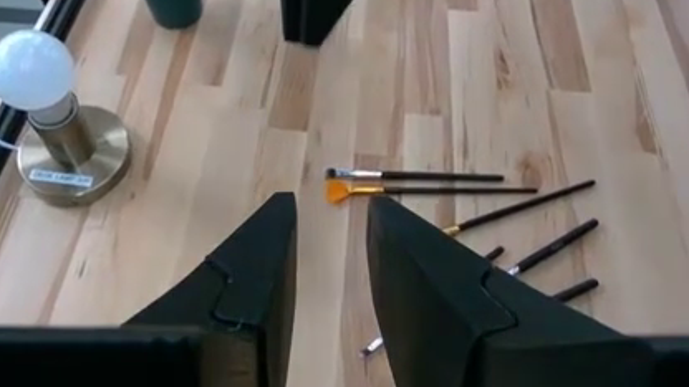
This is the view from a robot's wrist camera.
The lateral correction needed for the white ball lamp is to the left.
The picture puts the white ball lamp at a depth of 0.448 meters.
